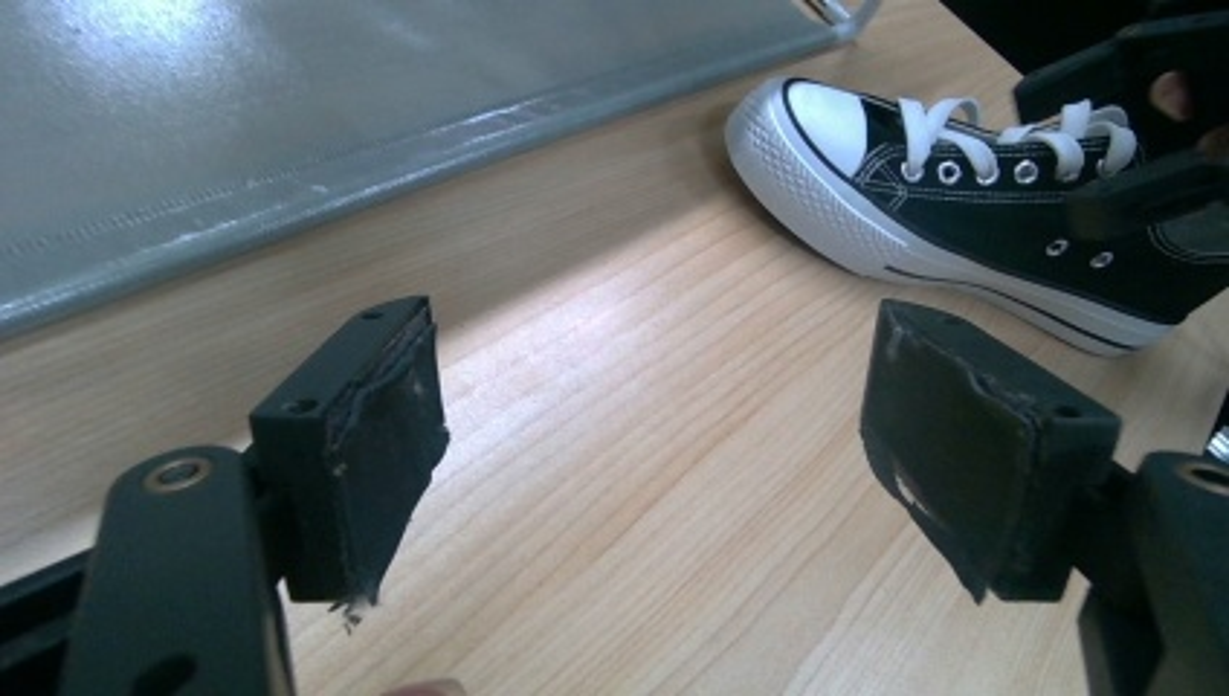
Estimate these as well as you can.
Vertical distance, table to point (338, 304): 0 cm
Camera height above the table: 19 cm
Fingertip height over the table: 10 cm
